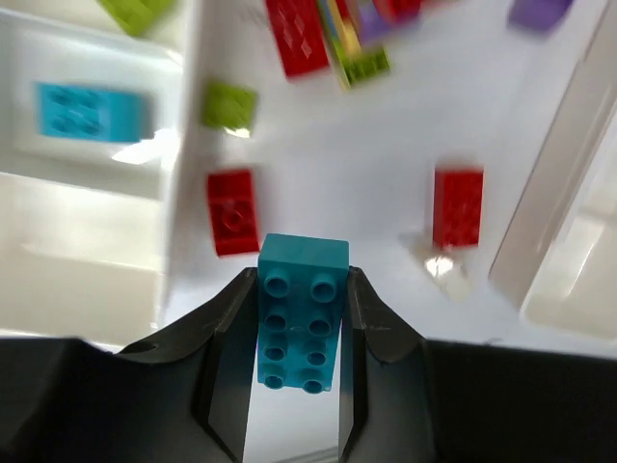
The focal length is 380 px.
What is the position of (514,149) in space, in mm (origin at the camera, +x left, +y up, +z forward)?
(-167, 70, 306)

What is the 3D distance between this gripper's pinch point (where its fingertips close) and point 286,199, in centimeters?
15.8

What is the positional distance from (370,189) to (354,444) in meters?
0.28

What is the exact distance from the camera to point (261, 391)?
2.65 inches

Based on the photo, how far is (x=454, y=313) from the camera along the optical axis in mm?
344

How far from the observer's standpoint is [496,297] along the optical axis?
13.51 inches

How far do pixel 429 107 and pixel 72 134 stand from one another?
0.816ft

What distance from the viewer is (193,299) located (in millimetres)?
317

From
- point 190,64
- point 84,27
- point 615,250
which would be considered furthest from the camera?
point 615,250

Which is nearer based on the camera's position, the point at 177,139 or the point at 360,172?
the point at 177,139

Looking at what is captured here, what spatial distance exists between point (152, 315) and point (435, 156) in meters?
0.24

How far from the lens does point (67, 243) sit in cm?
29.3

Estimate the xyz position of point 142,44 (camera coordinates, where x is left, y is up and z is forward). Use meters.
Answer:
(0.115, 0.131, 0.259)

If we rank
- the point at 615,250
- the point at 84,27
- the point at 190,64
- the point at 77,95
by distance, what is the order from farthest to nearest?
the point at 615,250 > the point at 84,27 > the point at 77,95 > the point at 190,64

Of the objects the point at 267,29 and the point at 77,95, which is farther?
the point at 267,29

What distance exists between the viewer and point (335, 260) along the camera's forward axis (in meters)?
0.13

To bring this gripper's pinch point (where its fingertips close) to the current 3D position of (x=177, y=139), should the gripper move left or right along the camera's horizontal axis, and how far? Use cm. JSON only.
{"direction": "left", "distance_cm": 6.3}

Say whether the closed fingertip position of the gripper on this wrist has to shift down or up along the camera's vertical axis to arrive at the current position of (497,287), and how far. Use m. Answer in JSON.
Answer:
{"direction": "down", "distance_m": 0.030}

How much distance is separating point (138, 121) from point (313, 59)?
123 millimetres

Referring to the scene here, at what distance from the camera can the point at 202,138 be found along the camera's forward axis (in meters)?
0.28

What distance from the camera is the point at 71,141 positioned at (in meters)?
0.27

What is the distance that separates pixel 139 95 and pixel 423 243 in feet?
0.80

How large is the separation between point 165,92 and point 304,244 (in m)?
0.20

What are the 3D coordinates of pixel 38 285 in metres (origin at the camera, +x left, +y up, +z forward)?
(0.187, -0.035, 0.259)

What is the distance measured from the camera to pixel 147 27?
9.97 inches

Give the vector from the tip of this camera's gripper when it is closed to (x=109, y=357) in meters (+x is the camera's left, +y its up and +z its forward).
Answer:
(0.012, 0.006, -0.116)

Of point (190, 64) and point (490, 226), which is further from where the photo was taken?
point (490, 226)
